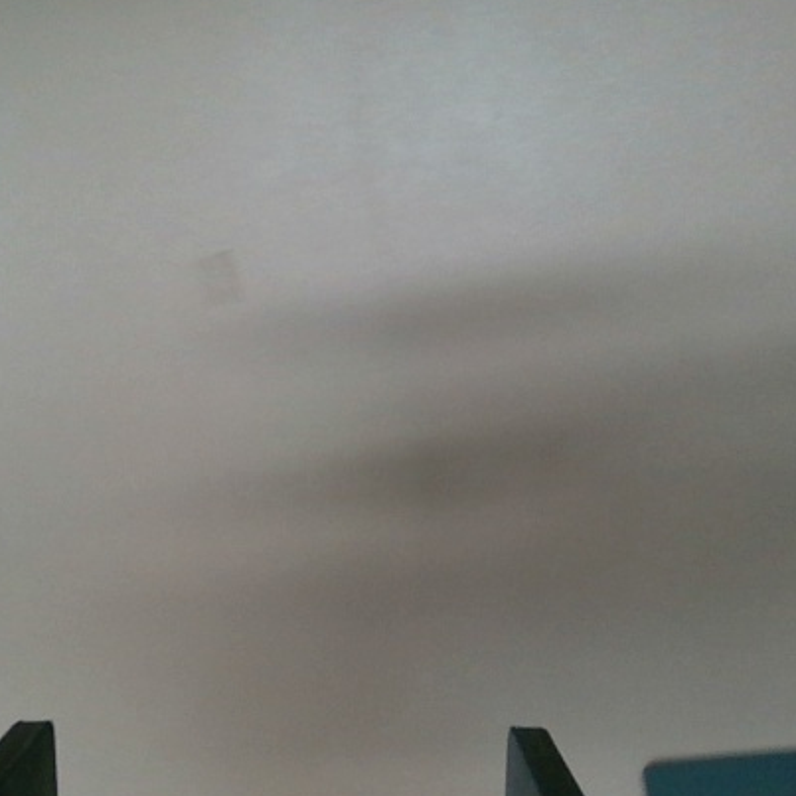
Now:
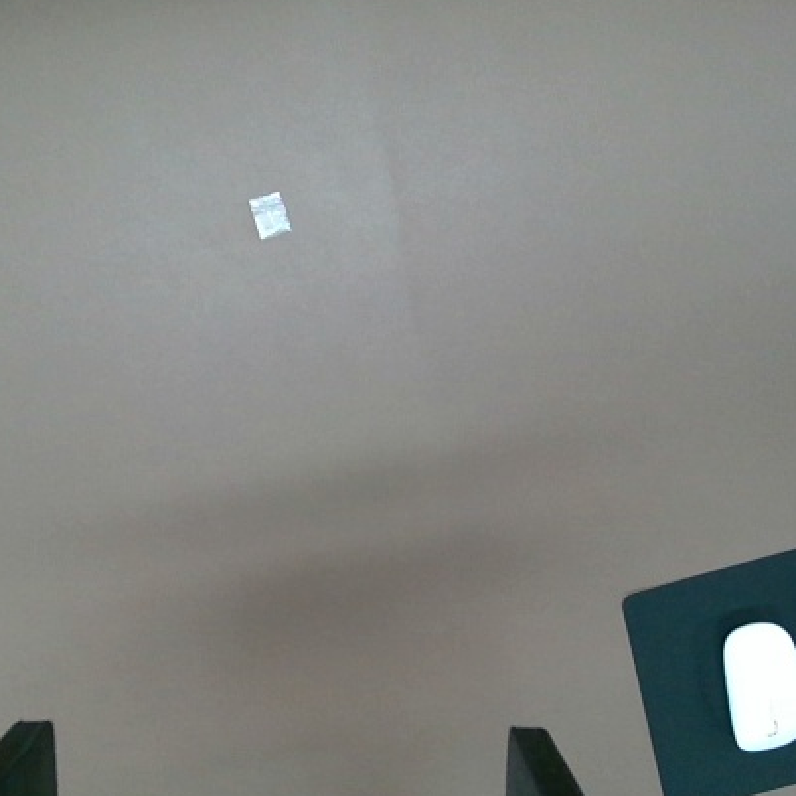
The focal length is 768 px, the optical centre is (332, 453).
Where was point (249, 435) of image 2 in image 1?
[201, 534]
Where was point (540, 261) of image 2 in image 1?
[576, 358]
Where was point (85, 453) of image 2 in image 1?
[22, 533]
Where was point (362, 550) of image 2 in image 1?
[329, 671]
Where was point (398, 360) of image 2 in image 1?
[380, 466]
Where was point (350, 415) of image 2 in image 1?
[319, 524]
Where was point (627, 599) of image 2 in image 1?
[650, 766]
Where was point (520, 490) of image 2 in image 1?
[525, 631]
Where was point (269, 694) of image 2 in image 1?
out of view
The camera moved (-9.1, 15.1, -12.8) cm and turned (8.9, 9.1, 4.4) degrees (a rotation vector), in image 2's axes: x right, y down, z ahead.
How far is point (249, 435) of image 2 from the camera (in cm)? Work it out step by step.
Match in image 1: (201, 534)
Lens distortion: small
Corrected for the turn = (201, 534) rotated by (-8.9, -9.1, -4.4) degrees = (77, 679)
Disparity in y = 679 − 435 = 244 px
Pixels from centre = 679 − 453 = 226 px
Depth = (focal length × move down − pixels from centre × move ahead) ÷ disparity = (768 × 15.1 − 226 × (-12.8)) ÷ 244 = (11596.8 − (-2892.8)) ÷ 244 = 14489.6 ÷ 244 = 59.4 cm
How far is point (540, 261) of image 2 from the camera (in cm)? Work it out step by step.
Match in image 1: (576, 358)
Lens distortion: small
Corrected for the turn = (576, 358) rotated by (-8.9, -9.1, -4.4) degrees = (442, 466)
Disparity in y = 466 − 261 = 205 px
Pixels from centre = 466 − 453 = 13 px
Depth = (focal length × move down − pixels from centre × move ahead) ÷ disparity = (768 × 15.1 − 13 × (-12.8)) ÷ 205 = (11596.8 − (-166.4)) ÷ 205 = 11763.2 ÷ 205 = 57.4 cm
